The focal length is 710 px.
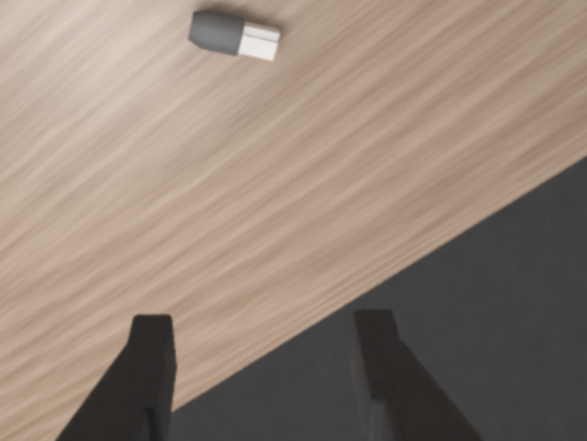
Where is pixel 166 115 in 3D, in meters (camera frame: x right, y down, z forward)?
(-0.057, -0.047, 0.311)

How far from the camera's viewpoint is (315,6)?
0.290 metres

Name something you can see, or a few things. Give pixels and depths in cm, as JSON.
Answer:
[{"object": "plug", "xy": [231, 34], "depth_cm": 28.1}]

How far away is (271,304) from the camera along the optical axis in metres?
0.368

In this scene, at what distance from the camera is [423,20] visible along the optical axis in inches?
11.66

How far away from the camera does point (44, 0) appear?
0.921ft

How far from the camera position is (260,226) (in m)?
0.343

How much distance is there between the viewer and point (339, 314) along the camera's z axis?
1.525 meters

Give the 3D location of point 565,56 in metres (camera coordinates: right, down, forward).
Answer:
(0.116, -0.070, 0.309)

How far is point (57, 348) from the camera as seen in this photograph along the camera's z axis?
37.5 cm

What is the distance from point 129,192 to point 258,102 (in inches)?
2.97

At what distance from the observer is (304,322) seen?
0.376m
